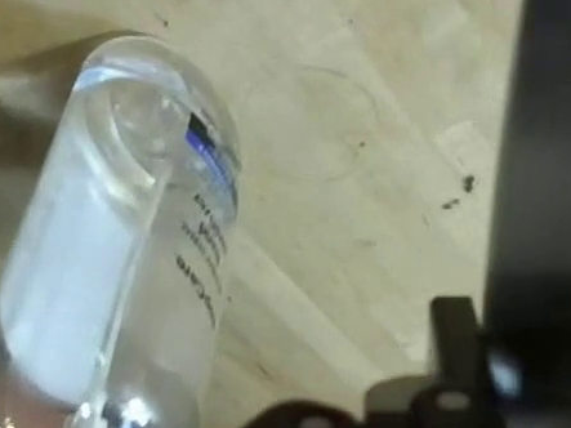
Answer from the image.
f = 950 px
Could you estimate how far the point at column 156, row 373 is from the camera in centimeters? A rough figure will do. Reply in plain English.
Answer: The camera is 34 cm from the point at column 156, row 373.
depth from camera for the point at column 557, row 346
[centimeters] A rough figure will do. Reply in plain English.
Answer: It's roughly 14 cm from the lens.
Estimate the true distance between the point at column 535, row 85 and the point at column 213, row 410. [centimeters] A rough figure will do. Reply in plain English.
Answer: Roughly 51 cm.
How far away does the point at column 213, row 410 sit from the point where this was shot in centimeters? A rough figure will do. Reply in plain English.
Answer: About 62 cm.
